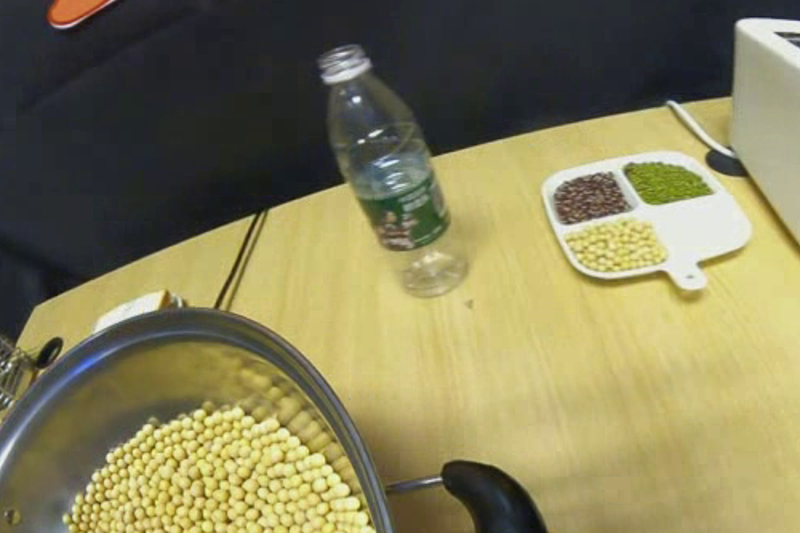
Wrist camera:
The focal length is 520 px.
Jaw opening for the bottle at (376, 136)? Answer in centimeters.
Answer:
About 5.8 cm across.
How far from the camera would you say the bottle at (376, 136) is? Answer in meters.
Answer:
About 0.309 m.
